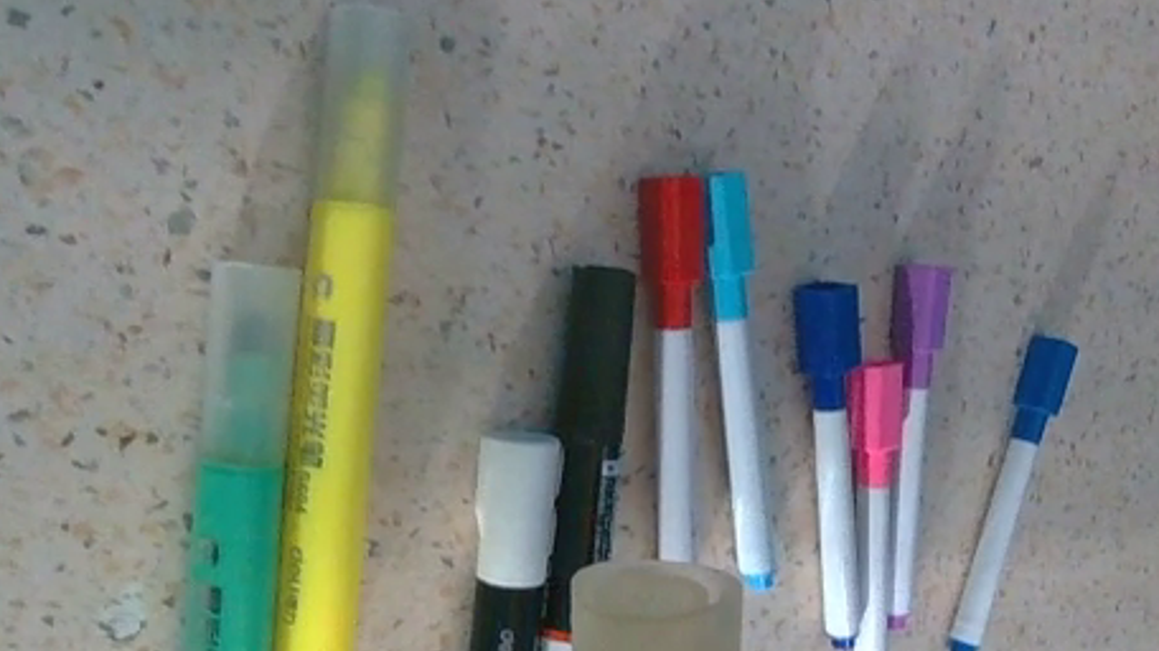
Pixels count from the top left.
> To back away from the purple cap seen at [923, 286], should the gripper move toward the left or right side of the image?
left
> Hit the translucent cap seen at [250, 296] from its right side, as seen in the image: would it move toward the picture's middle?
no
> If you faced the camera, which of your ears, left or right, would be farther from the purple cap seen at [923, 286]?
right
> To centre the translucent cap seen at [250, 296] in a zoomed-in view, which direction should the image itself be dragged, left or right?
right
